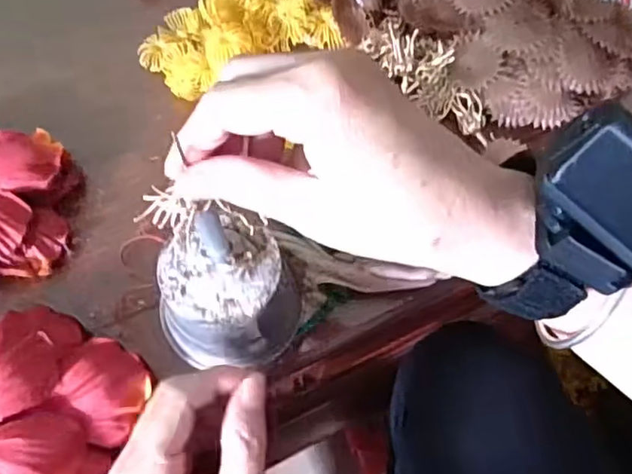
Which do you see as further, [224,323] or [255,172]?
[224,323]

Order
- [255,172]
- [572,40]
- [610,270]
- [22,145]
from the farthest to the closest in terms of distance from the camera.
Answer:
1. [572,40]
2. [22,145]
3. [255,172]
4. [610,270]

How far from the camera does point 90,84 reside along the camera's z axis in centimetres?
70.0

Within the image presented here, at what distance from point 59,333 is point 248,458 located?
0.488 feet

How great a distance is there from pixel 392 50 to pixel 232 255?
0.224m

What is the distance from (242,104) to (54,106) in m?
0.522

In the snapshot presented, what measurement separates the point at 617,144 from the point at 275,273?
0.191 metres

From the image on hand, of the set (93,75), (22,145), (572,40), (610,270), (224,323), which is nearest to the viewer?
(610,270)

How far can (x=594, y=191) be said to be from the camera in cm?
18.5

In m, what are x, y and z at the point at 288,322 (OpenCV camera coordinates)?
(-0.017, 0.054, 0.380)

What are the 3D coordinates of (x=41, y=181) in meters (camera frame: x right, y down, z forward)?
(-0.184, -0.037, 0.398)

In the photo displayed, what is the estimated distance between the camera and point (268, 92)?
0.209m

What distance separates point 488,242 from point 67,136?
1.889 ft

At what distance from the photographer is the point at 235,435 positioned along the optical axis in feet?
0.925

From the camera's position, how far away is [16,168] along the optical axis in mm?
401

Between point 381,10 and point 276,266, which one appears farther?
point 381,10

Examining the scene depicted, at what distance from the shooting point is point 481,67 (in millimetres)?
447

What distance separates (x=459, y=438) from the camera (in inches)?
17.03

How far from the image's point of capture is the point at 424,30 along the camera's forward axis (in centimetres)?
46.3

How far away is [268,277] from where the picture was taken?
323 mm

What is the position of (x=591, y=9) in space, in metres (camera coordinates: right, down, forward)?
(0.209, -0.173, 0.459)

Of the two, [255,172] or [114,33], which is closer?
[255,172]

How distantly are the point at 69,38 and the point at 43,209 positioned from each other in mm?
366
